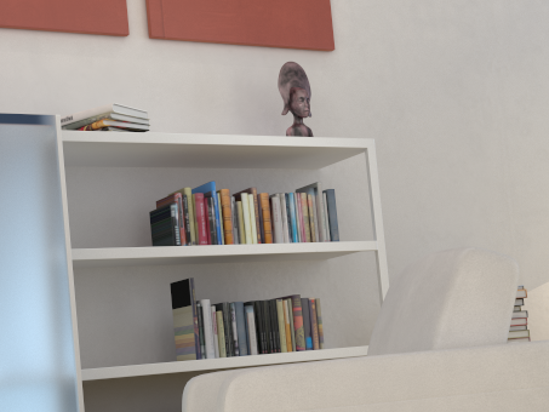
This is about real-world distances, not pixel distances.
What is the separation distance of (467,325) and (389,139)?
9.33 ft

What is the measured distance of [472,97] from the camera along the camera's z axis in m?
5.91

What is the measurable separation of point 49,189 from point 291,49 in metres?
1.88

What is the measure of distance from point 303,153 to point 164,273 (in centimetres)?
83

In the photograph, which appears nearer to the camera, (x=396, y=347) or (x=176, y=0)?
(x=396, y=347)

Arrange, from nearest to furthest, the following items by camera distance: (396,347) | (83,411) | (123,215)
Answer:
1. (396,347)
2. (83,411)
3. (123,215)

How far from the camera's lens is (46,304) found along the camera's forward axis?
377 centimetres

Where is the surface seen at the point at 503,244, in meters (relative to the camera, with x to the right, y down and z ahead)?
(1.22, 0.21, 5.85)

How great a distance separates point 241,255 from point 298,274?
0.71 metres

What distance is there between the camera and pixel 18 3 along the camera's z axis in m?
4.62

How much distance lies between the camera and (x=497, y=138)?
5.96 metres

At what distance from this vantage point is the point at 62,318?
3.79 metres

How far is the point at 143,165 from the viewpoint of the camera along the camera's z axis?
15.7 ft

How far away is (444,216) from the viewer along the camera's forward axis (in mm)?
5674

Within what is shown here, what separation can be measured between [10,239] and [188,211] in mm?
926

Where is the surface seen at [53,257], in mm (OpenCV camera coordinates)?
(-790, 183, 3813)

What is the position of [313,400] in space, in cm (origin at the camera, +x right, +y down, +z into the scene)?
(9, 47, 255)

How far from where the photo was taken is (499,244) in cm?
584

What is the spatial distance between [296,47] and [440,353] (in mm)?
2945

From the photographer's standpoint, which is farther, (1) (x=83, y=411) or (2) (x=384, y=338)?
(1) (x=83, y=411)

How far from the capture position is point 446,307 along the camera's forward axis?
111 inches

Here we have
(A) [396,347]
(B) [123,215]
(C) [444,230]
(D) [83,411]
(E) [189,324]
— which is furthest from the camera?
(C) [444,230]

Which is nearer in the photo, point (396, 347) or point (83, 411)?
point (396, 347)
